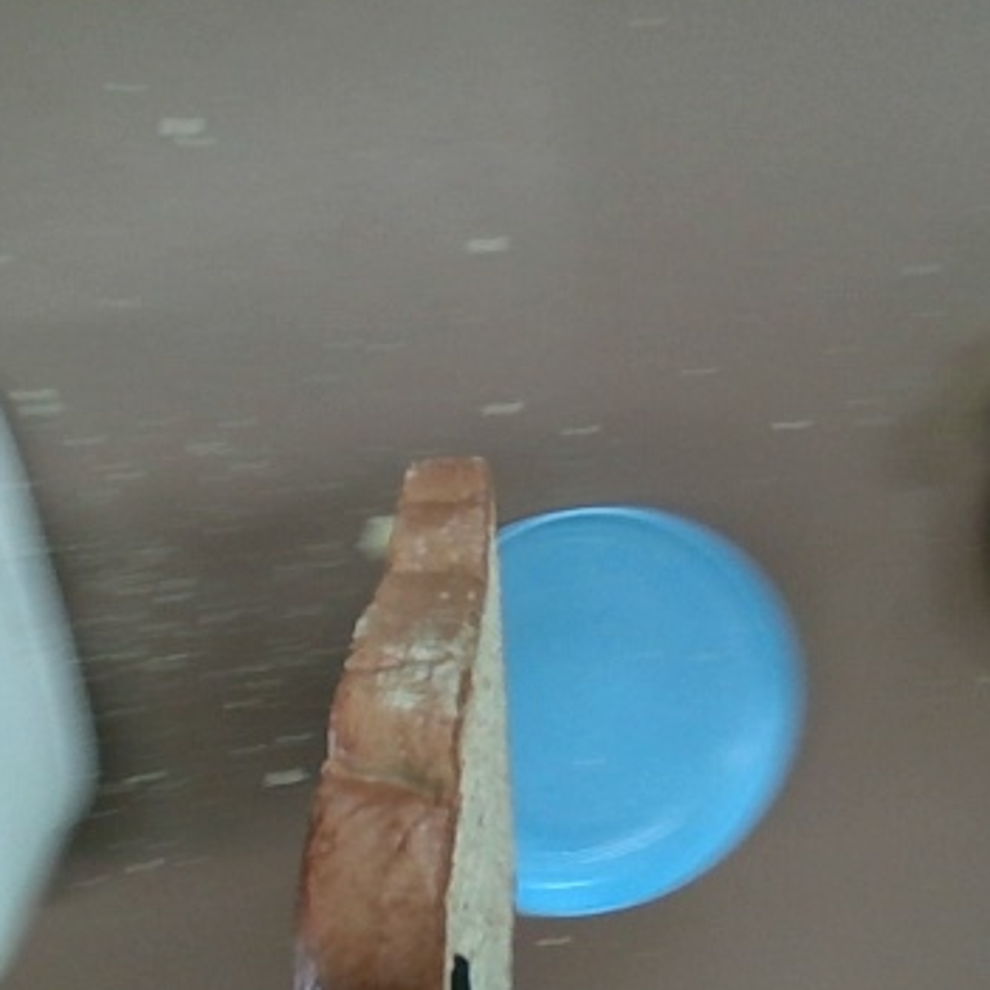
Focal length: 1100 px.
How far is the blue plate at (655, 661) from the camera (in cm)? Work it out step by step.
Real span ≈ 18.6 cm
Opposite edges: (645, 511), (666, 891)
Span in pixels = √((666 − 645)² + (891 − 511)²) = 381 px
Depth = focal length × real span ÷ span in pixels = 1100 × 18.6 ÷ 381 = 53.7 cm
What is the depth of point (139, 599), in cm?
47.6
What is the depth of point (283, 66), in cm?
43.4
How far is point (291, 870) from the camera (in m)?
0.519
